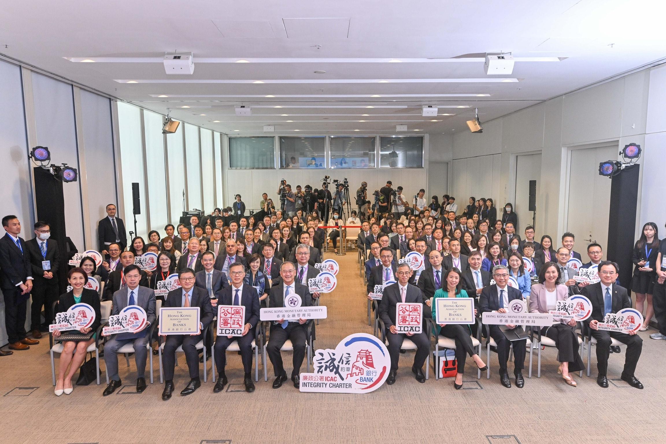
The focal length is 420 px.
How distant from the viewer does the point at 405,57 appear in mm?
6027

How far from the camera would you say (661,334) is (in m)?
5.72

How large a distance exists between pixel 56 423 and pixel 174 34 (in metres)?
4.23

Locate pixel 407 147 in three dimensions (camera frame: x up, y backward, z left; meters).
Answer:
(3.29, -18.55, -3.28)

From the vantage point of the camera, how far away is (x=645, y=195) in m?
6.51

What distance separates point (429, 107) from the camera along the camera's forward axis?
32.7 feet

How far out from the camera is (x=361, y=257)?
9945 millimetres

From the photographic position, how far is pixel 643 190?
6.54 meters

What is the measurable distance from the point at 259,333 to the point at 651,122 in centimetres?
657

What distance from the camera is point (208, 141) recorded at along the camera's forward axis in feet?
54.7

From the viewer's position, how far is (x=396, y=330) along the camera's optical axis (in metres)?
4.48

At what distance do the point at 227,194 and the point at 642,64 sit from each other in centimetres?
1540

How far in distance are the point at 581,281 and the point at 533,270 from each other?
2.64 feet

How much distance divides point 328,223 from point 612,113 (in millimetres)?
7497

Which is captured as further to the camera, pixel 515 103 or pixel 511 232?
pixel 515 103

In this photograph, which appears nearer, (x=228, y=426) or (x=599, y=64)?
(x=228, y=426)

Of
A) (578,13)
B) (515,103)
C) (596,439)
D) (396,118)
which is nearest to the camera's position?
(596,439)

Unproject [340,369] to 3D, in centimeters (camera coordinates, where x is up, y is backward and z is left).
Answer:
(-151, -429, -8)

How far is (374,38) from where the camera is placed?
5.09 metres

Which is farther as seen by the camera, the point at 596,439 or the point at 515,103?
the point at 515,103

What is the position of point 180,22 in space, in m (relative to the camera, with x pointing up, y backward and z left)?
(2.15, -4.54, 1.65)

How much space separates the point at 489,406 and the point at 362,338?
136cm

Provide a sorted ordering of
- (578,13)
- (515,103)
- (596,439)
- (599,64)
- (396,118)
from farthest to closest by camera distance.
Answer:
(396,118)
(515,103)
(599,64)
(578,13)
(596,439)
